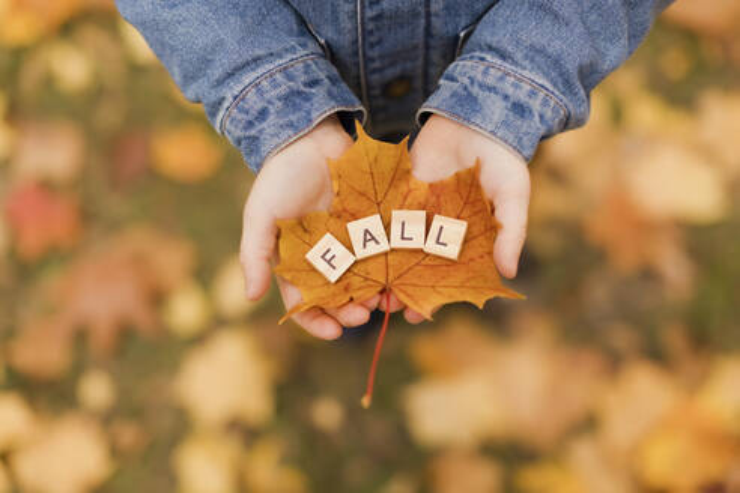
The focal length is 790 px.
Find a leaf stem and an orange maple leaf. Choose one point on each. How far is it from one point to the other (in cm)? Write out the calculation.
Leaf stem: pixel (376, 353), depth ~ 38.6 cm
Orange maple leaf: pixel (393, 269), depth ~ 39.4 cm
Difference in the image plane ~ 4.2 cm
Depth difference = 39.4 - 38.6 = 0.8 cm
Straight-line distance = sqrt(difference in the image plane**2 + depth difference**2) = sqrt(4.2**2 + 0.8**2) = 4.3 cm
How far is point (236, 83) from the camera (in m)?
0.388
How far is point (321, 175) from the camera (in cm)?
40.1
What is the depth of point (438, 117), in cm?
40.1
